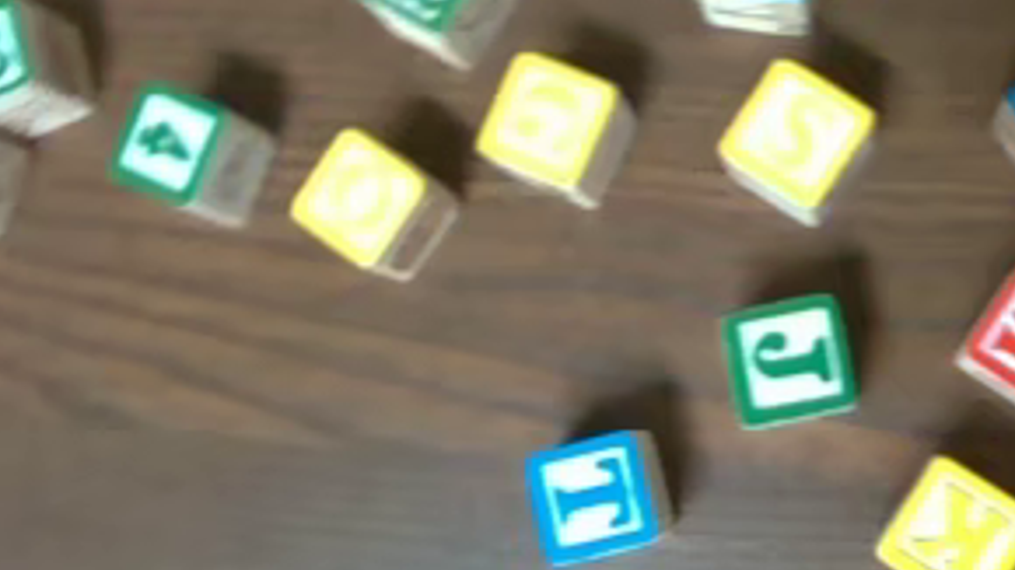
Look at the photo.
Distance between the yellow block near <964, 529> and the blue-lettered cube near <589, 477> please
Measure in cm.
9.6 cm
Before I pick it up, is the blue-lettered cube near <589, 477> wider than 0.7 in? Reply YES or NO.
YES
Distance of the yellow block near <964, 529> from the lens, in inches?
11.1 in
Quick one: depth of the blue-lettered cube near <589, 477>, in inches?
11.7 in
